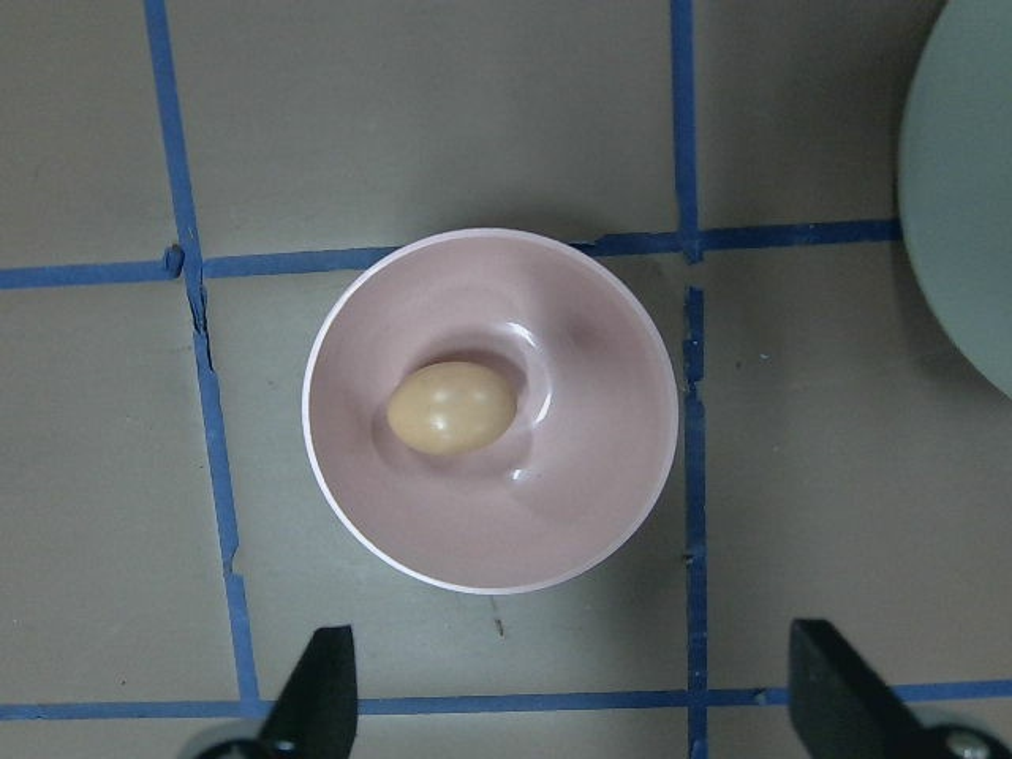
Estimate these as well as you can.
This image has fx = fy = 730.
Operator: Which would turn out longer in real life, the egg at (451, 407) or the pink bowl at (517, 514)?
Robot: pink bowl
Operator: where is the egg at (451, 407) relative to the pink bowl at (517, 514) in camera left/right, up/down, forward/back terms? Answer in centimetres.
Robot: left 2.9 / up 5.0 / back 1.5
